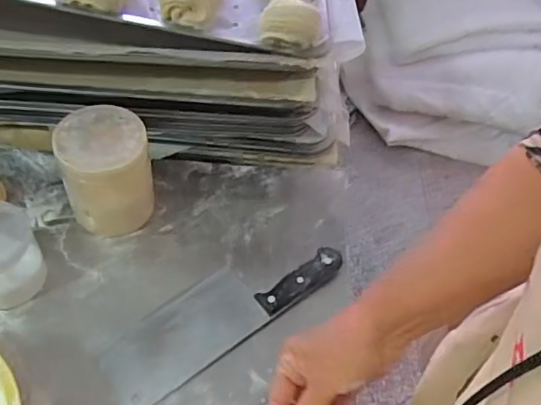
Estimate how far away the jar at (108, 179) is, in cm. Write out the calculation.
Edges: (103, 105), (103, 236)
Real size ≈ 15.0 cm
Apparent size = 236 − 105 = 131 px
Focal length ≈ 550 px
Distance = focal length × real size / apparent size = 550 × 15.0 / 131 = 63.0 cm
